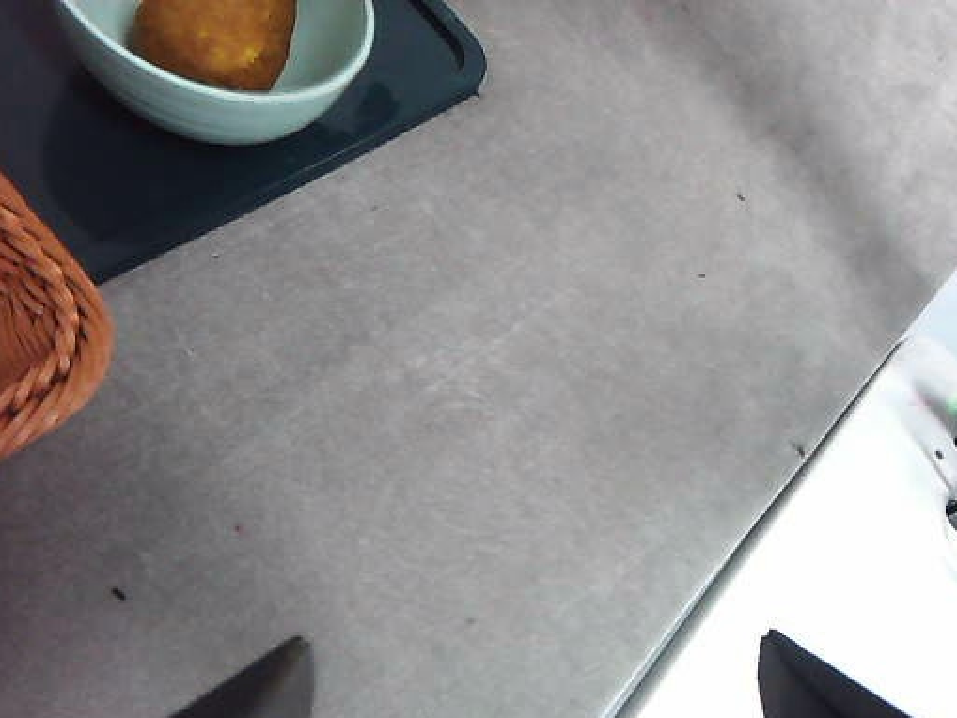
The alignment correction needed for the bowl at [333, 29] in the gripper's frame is 3.5 inches to the left and 4.4 inches up.
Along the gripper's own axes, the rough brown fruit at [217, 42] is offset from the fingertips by 4.9 inches to the left, 4.1 inches up and 10.1 inches forward.
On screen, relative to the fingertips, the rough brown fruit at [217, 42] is higher.
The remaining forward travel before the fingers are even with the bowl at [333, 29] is 11.7 inches.
